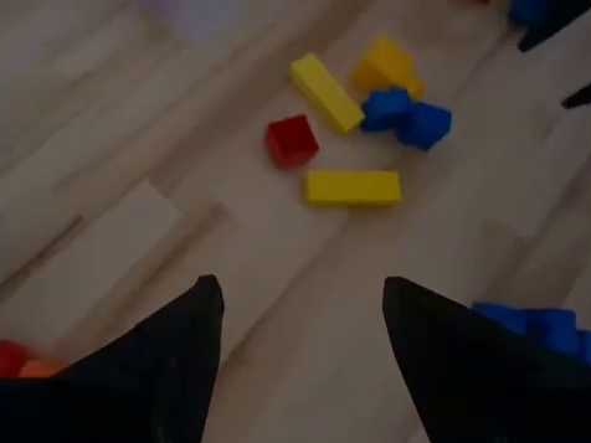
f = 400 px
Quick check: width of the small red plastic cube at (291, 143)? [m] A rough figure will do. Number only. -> 0.04
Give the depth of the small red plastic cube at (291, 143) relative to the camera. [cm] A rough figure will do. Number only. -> 30
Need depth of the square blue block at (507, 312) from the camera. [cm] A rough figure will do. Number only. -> 30
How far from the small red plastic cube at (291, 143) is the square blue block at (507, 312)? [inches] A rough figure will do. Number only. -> 8
